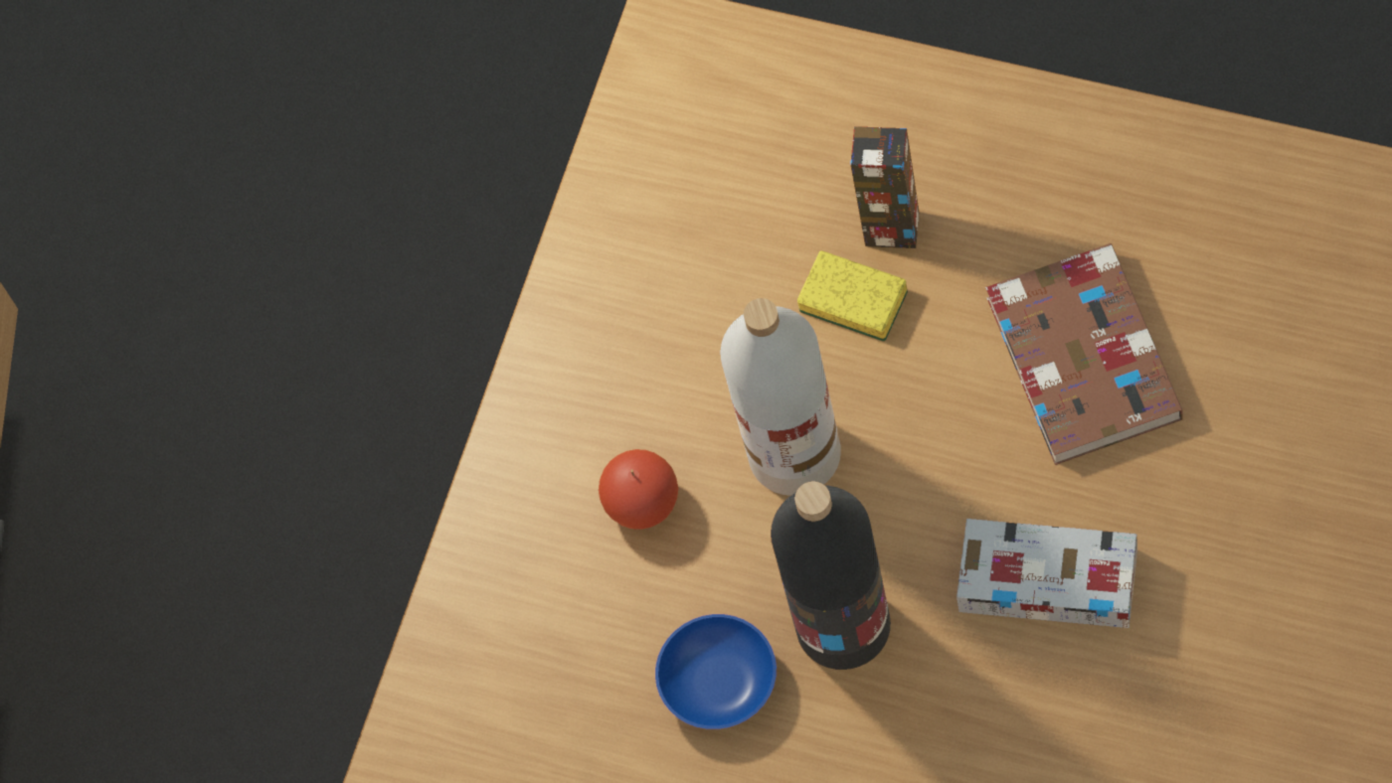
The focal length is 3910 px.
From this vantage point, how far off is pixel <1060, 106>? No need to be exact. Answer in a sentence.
From the viewpoint of this photo, pixel <1060, 106> is 380 cm away.

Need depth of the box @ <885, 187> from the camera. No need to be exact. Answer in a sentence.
Along the camera's viewing axis, the box @ <885, 187> is 364 cm out.

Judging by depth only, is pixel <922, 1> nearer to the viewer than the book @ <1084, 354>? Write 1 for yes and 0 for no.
0

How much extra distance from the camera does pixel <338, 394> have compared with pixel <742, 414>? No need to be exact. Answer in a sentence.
Pixel <338, 394> is farther from the camera than pixel <742, 414> by 101 cm.

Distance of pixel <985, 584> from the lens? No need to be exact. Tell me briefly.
The depth at pixel <985, 584> is 357 cm.

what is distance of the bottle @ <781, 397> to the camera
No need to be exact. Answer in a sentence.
From the viewpoint of this photo, the bottle @ <781, 397> is 346 cm away.

